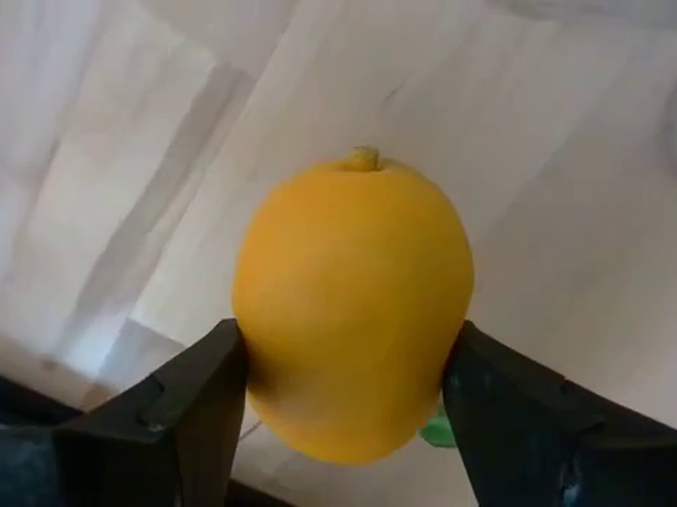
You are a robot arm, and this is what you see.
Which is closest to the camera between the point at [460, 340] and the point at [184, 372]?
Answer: The point at [184, 372]
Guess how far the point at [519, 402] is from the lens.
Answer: 73 millimeters
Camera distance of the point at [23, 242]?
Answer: 158 millimeters
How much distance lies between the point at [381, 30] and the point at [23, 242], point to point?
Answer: 143 millimeters
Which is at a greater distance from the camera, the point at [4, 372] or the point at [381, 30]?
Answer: The point at [4, 372]
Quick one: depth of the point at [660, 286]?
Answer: 177 millimeters
